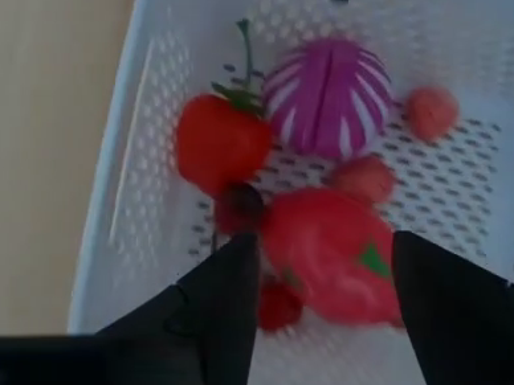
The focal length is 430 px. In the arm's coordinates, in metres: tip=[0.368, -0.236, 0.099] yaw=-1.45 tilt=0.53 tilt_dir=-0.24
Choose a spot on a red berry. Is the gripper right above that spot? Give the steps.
Red berry: pixel (280, 306)
Where the gripper would land: (283, 250)
Offset right in the image ≈ 0.002 m
Offset up in the image ≈ -0.024 m
Image right, in the arm's axes = (cos(yaw), sin(yaw)) = (cos(-1.45), sin(-1.45)) = (0.121, -0.993)
Image up, in the arm's axes = (-sin(yaw), cos(yaw)) = (0.993, 0.121)
Move = offset right × image right + offset up × image up = 0.002 × (0.121, -0.993) + (-0.024) × (0.993, 0.121) = (-0.024, -0.005) m
New position = tip + move = (0.368, -0.236) + (-0.024, -0.005) = (0.344, -0.241) m
Length of the move = √((-0.024)² + (-0.005)²) = 0.025 m
Lined up (within 0.02 m)? 0.025 ≥ 0.02, so no
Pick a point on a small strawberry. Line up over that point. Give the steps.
Small strawberry: pixel (239, 203)
Where the gripper would land: (283, 250)
Offset right in the image ≈ -0.016 m
Offset up in the image ≈ 0.019 m
Image right, in the arm's axes = (cos(yaw), sin(yaw)) = (cos(-1.45), sin(-1.45)) = (0.121, -0.993)
Image up, in the arm's axes = (-sin(yaw), cos(yaw)) = (0.993, 0.121)
Move = offset right × image right + offset up × image up = -0.016 × (0.121, -0.993) + 0.019 × (0.993, 0.121) = (0.017, 0.018) m
New position = tip + move = (0.368, -0.236) + (0.017, 0.018) = (0.385, -0.218) m
Length of the move = √(0.017² + 0.018²) = 0.025 m
Lined up already (within 0.02 m)? 0.025 ≥ 0.02, so no
